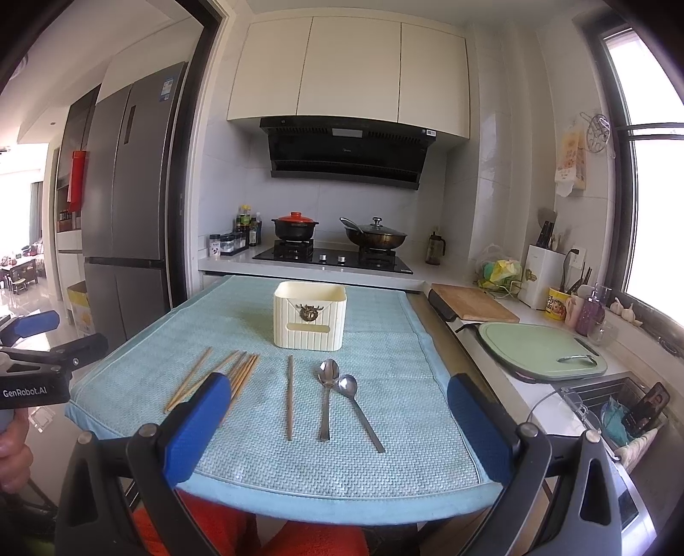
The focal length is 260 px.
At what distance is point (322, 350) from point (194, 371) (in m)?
0.290

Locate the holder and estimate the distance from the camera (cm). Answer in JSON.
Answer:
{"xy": [310, 314], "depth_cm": 56.6}

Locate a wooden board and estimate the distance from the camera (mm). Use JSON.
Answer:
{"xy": [475, 303], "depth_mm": 775}

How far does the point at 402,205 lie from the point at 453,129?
59.6 centimetres

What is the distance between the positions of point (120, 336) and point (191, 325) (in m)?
1.154

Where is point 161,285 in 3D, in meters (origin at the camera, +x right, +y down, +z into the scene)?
(-0.866, -0.051, 1.083)

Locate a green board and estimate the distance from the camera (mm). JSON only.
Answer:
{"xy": [539, 351], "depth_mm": 484}

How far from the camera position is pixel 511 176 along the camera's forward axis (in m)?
0.965

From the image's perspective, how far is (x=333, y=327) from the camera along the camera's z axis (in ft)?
1.907

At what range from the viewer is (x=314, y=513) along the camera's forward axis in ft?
0.767

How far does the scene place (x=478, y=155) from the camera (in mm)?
973

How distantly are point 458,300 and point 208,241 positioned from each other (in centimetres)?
114.2

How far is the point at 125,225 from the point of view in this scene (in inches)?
39.63

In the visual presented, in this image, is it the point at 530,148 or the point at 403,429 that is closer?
the point at 403,429

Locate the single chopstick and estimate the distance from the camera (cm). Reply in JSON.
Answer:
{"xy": [290, 396], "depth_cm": 43.6}

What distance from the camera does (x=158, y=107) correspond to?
80.9cm

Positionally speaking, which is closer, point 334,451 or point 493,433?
point 493,433

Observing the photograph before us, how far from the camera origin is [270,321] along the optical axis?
724 mm

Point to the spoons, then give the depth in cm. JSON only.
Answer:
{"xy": [338, 385], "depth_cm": 46.7}

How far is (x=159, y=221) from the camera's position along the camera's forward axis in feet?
3.253

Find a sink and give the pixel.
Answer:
(616, 406)

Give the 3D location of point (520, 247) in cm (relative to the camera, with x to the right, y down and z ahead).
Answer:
(79.6, -21.2, 93.7)

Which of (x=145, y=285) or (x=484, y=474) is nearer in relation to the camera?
(x=484, y=474)
